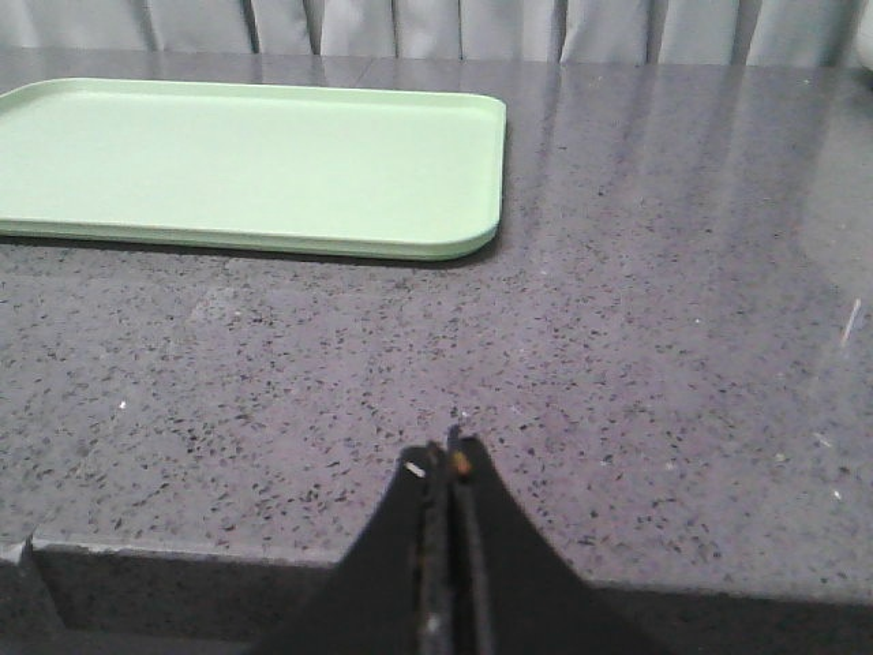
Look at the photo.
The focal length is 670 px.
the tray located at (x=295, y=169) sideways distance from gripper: 8.9 cm to the left
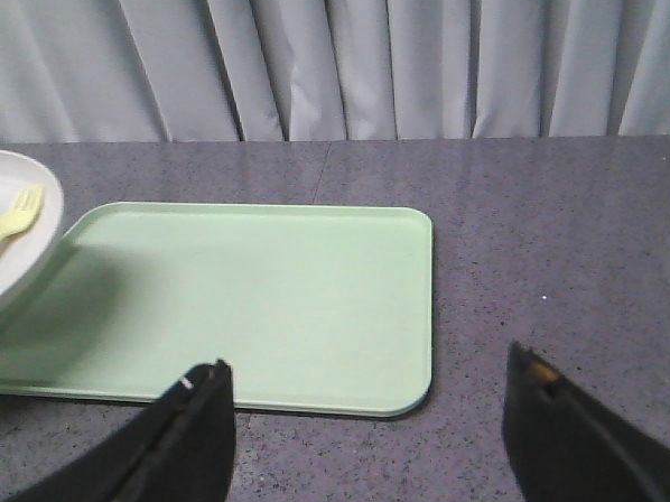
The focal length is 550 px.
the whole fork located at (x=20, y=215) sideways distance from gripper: 26.7 cm to the left
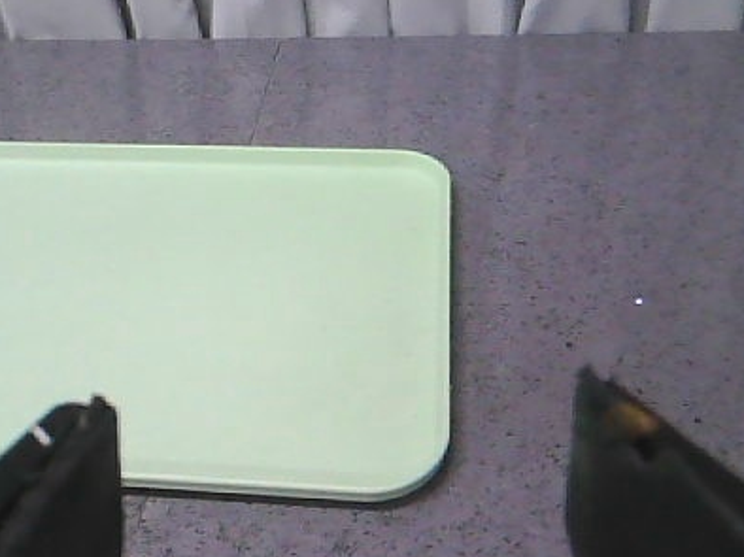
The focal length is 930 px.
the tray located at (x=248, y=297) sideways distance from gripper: 4.4 cm to the left
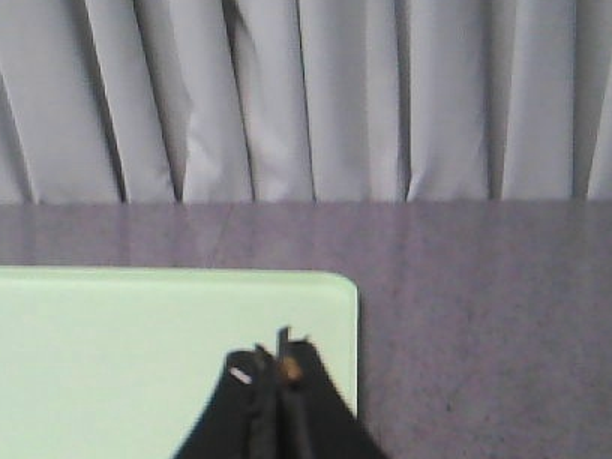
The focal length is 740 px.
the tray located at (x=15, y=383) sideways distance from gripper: 17.5 cm to the left
